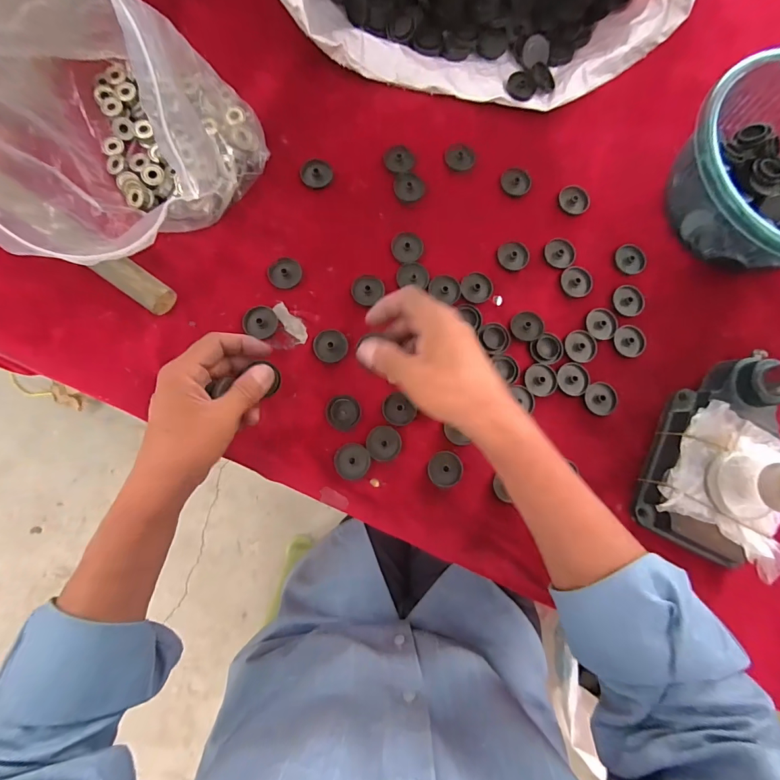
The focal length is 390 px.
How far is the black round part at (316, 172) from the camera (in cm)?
41.6
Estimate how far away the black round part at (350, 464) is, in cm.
37.6
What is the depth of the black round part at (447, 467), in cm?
37.8
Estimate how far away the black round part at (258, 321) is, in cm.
38.7
